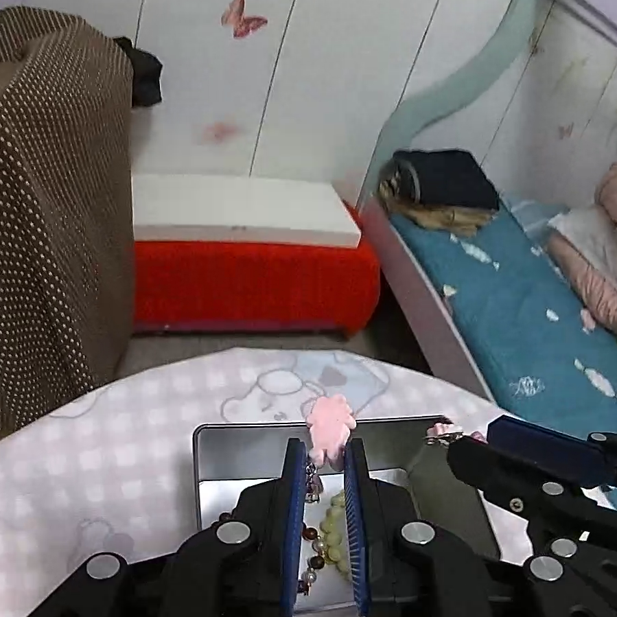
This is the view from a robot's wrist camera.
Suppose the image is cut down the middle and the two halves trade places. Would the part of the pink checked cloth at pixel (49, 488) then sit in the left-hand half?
no
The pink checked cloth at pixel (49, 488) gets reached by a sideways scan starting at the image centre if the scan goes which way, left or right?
left
